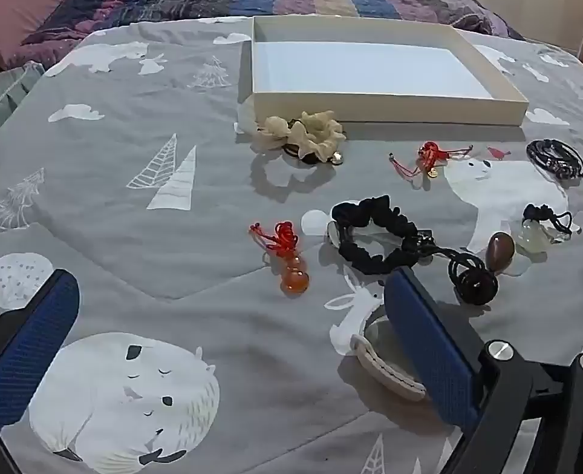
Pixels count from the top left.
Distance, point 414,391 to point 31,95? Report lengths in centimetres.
53.7 cm

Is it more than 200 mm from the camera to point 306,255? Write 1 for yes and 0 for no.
1

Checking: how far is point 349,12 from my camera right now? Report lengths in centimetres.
117.2 cm

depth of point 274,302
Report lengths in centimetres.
23.8 cm

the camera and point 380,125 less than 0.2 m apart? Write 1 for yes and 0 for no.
0

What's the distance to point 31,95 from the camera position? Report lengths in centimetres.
38.9 cm

